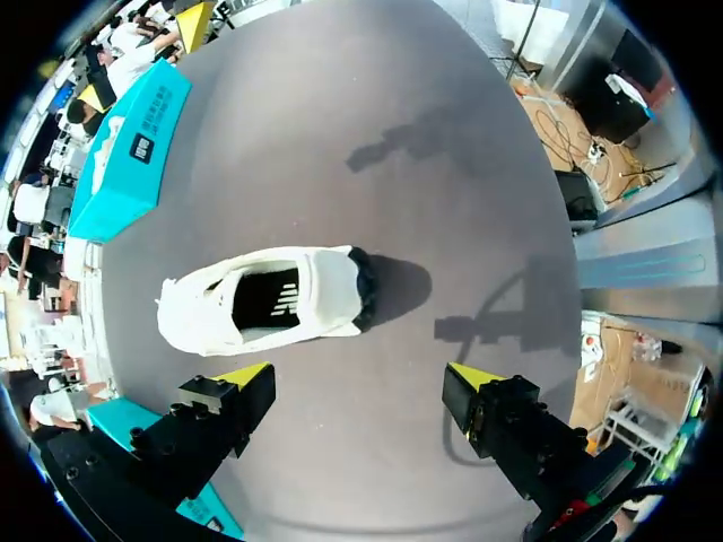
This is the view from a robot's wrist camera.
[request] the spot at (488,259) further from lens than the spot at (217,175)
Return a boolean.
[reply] false
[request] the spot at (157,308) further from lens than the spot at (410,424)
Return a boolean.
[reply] true
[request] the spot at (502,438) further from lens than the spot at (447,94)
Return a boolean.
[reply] false
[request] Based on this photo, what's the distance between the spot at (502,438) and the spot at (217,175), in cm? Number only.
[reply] 40.7
